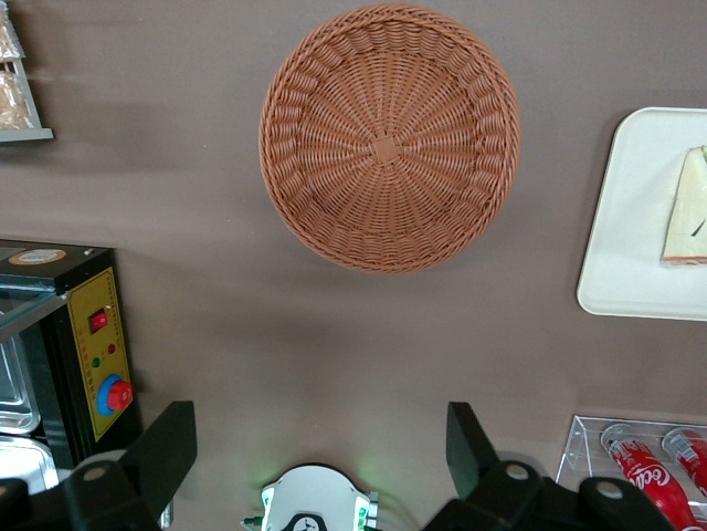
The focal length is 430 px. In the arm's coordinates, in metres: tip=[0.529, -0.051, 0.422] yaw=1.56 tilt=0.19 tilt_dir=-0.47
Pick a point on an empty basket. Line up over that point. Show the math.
Empty basket: at (389, 135)
Going straight down, the gripper lands at: (370, 208)
Gap right in the picture ≈ 0.022 m
Gap up in the picture ≈ 0.088 m
Picture right, in the arm's axes = (cos(yaw), sin(yaw)) = (cos(1.56), sin(1.56)) = (0.011, 1.000)
Picture up, in the arm's axes = (-sin(yaw), cos(yaw)) = (-1.000, 0.011)
Move = gap right × picture right + gap up × picture up = 0.022 × (0.011, 1.000) + 0.088 × (-1.000, 0.011) = (-0.088, 0.023) m
Target = tip + move = (0.529, -0.051) + (-0.088, 0.023) = (0.441, -0.028) m
Distance to move = √((-0.088)² + 0.023²) = 0.091 m
Lined up before the move (within 0.02 m)? 0.091 ≥ 0.02, so no
